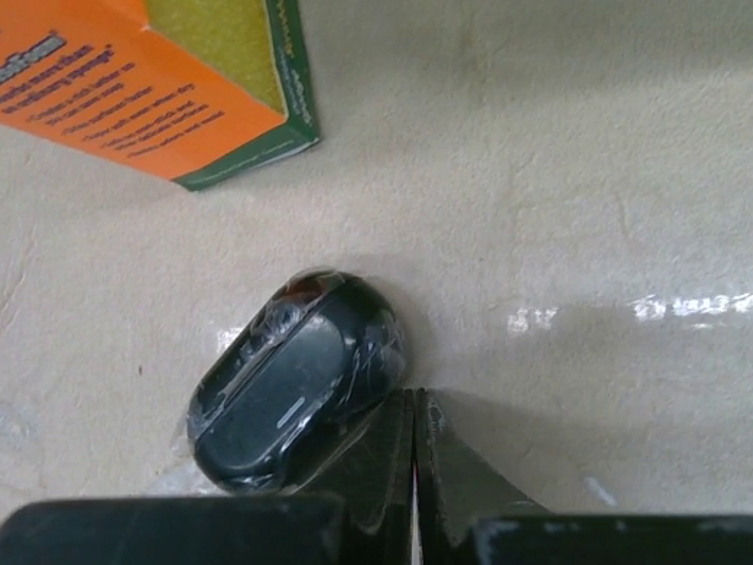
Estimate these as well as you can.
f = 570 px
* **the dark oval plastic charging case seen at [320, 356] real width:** 4 cm
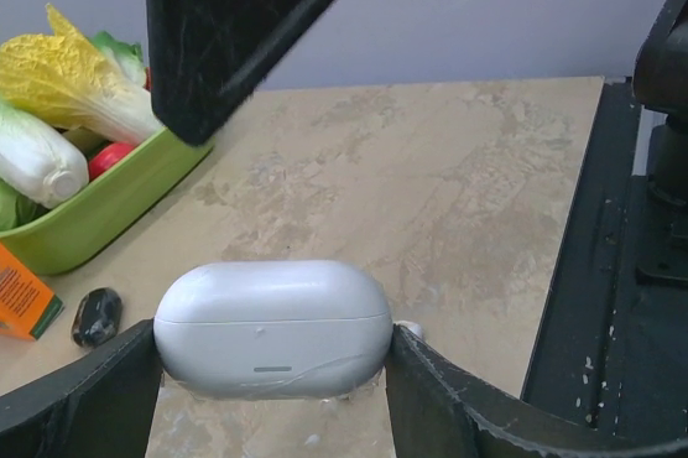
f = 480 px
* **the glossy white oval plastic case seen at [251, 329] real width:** 4 cm
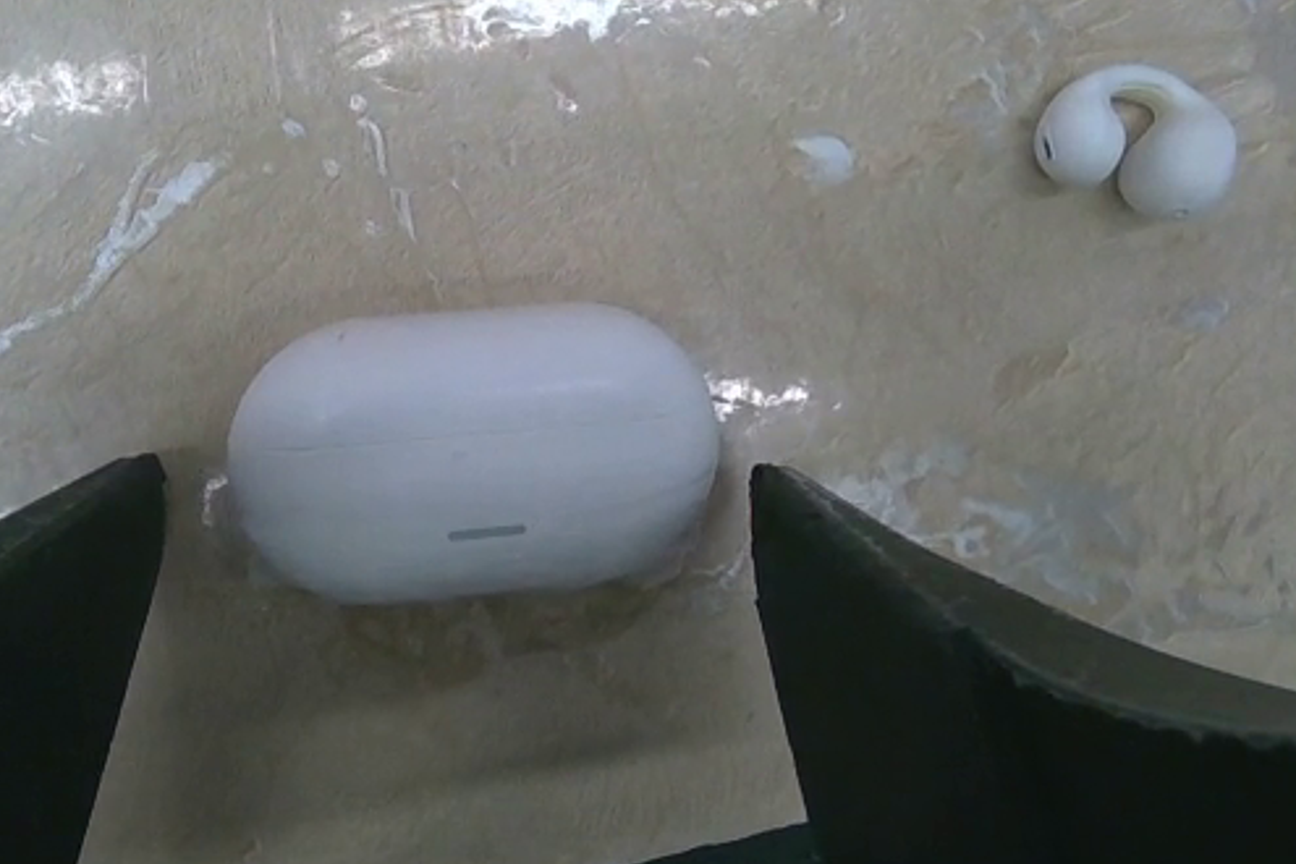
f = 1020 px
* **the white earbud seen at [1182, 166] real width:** 2 cm
